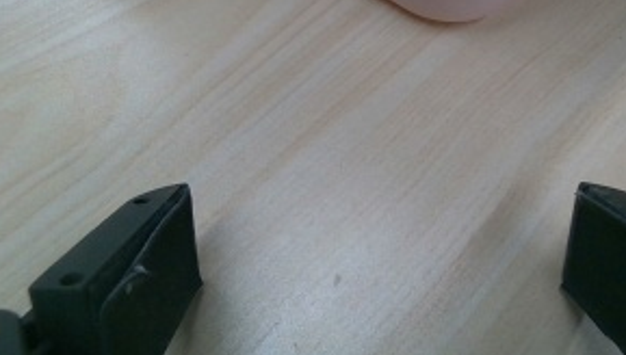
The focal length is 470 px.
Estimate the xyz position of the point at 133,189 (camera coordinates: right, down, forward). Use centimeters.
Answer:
(-5.6, 0.4, 15.0)

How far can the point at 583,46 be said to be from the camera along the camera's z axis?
0.565 feet

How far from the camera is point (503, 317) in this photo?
0.13 m

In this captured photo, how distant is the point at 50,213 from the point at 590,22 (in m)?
0.20

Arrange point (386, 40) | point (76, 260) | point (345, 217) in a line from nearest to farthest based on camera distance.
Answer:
point (76, 260), point (345, 217), point (386, 40)

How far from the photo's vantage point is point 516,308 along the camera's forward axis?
0.420 ft

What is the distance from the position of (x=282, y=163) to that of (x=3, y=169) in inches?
3.52

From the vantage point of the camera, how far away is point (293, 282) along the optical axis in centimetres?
13.4

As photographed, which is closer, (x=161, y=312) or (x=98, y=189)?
(x=161, y=312)

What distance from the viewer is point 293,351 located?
0.410ft

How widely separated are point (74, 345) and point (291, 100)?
112 mm

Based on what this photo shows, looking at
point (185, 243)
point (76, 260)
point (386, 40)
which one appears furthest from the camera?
point (386, 40)

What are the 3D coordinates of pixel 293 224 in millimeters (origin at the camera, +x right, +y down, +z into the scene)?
(-6, 14, 142)

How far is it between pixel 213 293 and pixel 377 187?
0.191ft

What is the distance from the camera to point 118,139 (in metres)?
0.16

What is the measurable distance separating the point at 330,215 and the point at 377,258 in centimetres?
1.9

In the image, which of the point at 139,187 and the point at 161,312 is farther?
the point at 139,187

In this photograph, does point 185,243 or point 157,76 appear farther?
point 157,76

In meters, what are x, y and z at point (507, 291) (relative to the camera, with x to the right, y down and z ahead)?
(0.055, 0.032, 0.130)

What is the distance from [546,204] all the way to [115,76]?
153 mm

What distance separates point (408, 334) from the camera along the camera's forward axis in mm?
126

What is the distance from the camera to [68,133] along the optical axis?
0.526 ft

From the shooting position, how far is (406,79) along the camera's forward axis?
16.7 centimetres
